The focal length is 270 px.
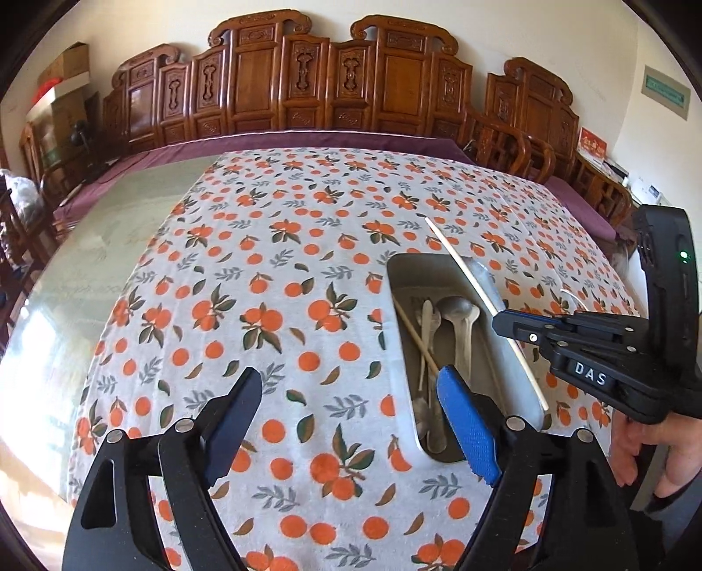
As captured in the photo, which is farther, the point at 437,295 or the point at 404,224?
the point at 404,224

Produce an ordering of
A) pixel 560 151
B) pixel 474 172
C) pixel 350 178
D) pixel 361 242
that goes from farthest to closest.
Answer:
pixel 560 151 > pixel 474 172 > pixel 350 178 > pixel 361 242

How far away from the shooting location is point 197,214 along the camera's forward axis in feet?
1.321

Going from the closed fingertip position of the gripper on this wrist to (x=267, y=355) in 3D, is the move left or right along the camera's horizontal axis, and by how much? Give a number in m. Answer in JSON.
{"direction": "left", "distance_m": 0.082}

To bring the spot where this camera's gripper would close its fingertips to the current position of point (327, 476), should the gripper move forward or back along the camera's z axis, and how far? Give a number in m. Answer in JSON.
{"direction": "forward", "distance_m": 0.056}

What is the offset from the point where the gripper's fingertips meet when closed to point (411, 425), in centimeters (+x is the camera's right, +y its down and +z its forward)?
(4.4, 5.5, 4.3)

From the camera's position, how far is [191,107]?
94.0 centimetres

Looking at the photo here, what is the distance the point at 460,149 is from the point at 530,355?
114.6 centimetres

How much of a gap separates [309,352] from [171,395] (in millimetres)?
152

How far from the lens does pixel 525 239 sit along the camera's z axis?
1.419 feet

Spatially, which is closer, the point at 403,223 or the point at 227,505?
the point at 227,505

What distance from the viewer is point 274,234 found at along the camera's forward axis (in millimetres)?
372

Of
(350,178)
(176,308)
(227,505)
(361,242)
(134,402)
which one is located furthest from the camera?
(350,178)

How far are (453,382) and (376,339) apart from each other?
18.0 centimetres

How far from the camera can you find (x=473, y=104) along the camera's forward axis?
102.4cm

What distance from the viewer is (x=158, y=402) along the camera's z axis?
20.4 cm

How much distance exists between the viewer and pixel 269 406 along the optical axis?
0.222 meters

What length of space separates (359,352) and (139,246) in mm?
398

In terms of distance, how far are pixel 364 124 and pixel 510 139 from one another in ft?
2.206

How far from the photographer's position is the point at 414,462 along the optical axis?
0.610 ft

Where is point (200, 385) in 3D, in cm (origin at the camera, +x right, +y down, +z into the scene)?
(-14.6, 8.5, 22.4)

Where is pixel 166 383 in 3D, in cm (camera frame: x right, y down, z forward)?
(-18.9, 8.7, 21.9)

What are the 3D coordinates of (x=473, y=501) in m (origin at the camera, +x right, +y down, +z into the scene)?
(0.109, 0.180, 0.171)

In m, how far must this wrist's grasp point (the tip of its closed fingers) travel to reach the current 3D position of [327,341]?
0.142

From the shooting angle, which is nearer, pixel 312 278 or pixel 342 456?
pixel 342 456

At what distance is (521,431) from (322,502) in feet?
0.596

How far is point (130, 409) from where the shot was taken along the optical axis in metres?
0.193
